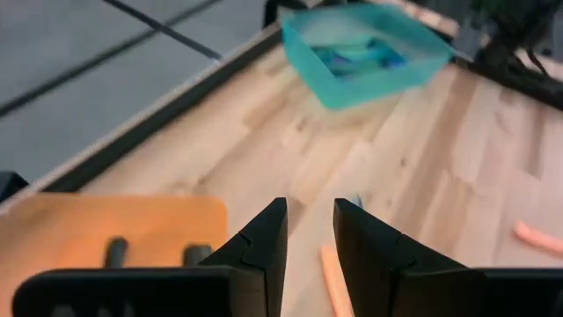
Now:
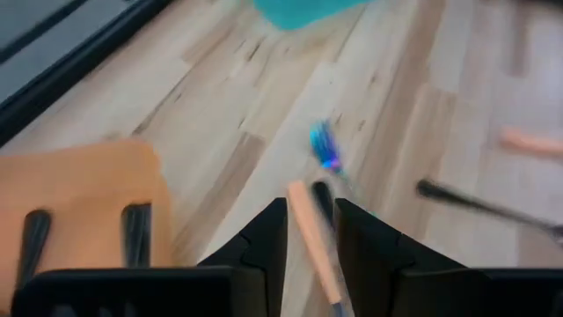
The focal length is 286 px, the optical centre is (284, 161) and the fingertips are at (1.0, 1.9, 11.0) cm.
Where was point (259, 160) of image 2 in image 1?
[300, 223]
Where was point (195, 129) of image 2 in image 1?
[249, 186]
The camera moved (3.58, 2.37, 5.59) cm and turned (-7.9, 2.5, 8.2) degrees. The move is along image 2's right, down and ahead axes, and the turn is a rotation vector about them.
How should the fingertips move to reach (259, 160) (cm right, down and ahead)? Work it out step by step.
Match in image 1: (300, 223)
Lens distortion: small
Corrected for the turn = (300, 223) rotated by (7.9, -2.5, -8.2) degrees = (293, 181)
Shift in x = 293 - 259 = 34 px
Pixels from centre = 293 - 284 = 9 px
Depth = (focal length · move right - pixels from centre · move ahead) / shift = (286 · 3.58 - 9 · 5.59) / 34 = (1023.88 - 50.31) / 34 = 973.57 / 34 = 28.6 cm
Right of the camera = (x - centre x) · depth / focal length = (259 - 284) · 28.6 / 286 = -2.5 cm
Down from the camera = (y - centre y) · depth / focal length = (160 - 161) · 28.6 / 286 = -0.1 cm
Offset = (right, down, depth) - fingertips = (-2.5, -0.1, 28.6) - (1.0, 1.9, 11.0) = (-3.5, -2.0, 17.6) cm
If I closed now, would that point be between the fingertips? no
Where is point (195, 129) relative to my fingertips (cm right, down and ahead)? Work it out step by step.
Match in image 1: (249, 186)
Lens distortion: small
Corrected for the turn = (249, 186) rotated by (7.9, -2.5, -8.2) degrees = (238, 152)
Shift in x = 238 - 195 = 43 px
Pixels from centre = 238 - 284 = -46 px
Depth = (focal length · move right - pixels from centre · move ahead) / shift = (286 · 3.58 - (-46) · 5.59) / 43 = (1023.88 - (-257.14)) / 43 = 1281.02 / 43 = 29.8 cm
Right of the camera = (x - centre x) · depth / focal length = (195 - 284) · 29.8 / 286 = -9.3 cm
Down from the camera = (y - centre y) · depth / focal length = (129 - 161) · 29.8 / 286 = -3.3 cm
Offset = (right, down, depth) - fingertips = (-9.3, -3.3, 29.8) - (1.0, 1.9, 11.0) = (-10.3, -5.2, 18.8) cm
If I closed now, would that point be between the fingertips? no
